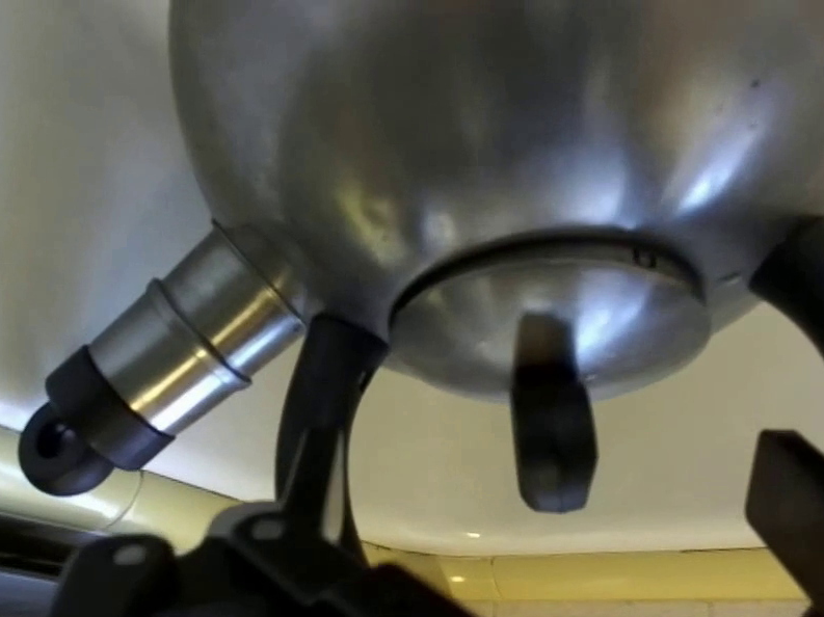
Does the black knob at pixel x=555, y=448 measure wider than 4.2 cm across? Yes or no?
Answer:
No
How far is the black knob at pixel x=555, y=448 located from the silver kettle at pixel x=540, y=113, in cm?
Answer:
Around 6.7 cm
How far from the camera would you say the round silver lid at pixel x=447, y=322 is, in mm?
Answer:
Around 162 mm
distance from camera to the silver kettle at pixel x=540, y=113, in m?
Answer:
Around 0.134 m
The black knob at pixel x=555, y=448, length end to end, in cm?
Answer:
Around 4.3 cm
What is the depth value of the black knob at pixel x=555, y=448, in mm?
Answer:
Around 160 mm
